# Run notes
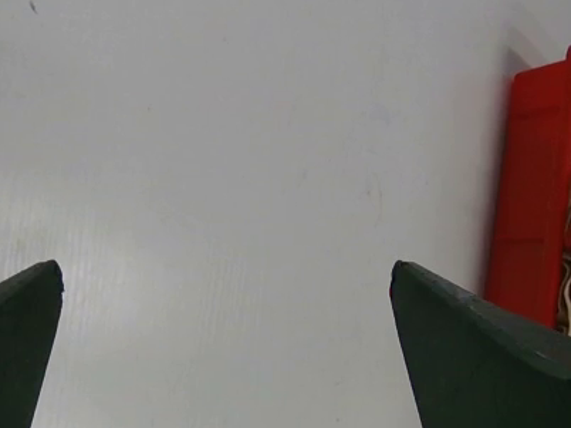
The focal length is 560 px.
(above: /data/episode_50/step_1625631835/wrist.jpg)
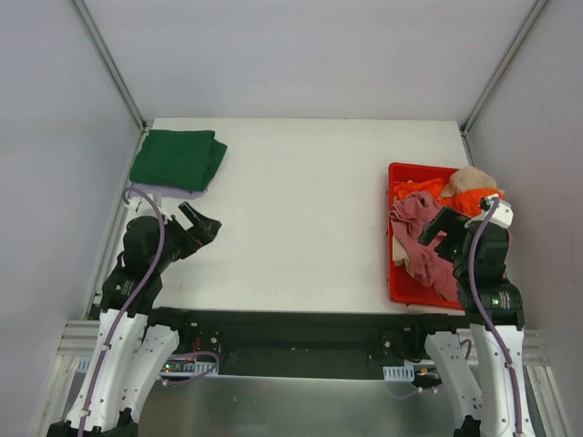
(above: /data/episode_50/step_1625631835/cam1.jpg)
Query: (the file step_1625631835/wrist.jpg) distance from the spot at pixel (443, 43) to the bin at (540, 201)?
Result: Roughly 19.1 cm.
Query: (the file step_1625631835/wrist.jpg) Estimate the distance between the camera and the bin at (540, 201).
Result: The camera is 60.6 cm from the bin at (540, 201).
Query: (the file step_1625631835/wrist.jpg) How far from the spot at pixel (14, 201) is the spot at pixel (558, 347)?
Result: About 27.7 cm, straight-line.
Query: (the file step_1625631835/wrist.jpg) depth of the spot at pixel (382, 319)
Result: Roughly 50.2 cm from the viewpoint.
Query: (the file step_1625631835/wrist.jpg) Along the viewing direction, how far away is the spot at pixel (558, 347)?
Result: It's roughly 9.3 cm from the lens.
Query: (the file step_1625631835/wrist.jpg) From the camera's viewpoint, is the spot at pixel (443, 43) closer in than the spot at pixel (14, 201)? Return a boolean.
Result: False
